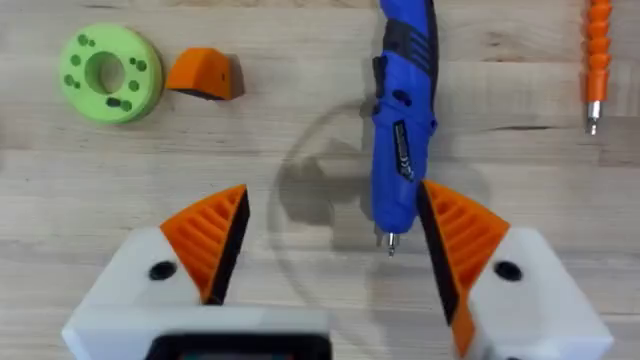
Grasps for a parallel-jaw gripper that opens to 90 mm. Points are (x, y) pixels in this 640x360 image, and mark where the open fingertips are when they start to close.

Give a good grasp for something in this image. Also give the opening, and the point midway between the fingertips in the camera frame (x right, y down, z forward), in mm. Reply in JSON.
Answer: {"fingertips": [[117, 73], [128, 17]], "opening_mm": 53, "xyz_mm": [-189, -121, 343]}

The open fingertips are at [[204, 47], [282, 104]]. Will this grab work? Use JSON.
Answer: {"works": false, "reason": "slips"}

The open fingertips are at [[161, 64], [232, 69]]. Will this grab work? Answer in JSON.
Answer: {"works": true}

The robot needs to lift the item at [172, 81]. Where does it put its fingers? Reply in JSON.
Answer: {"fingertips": [[187, 36], [204, 111]]}

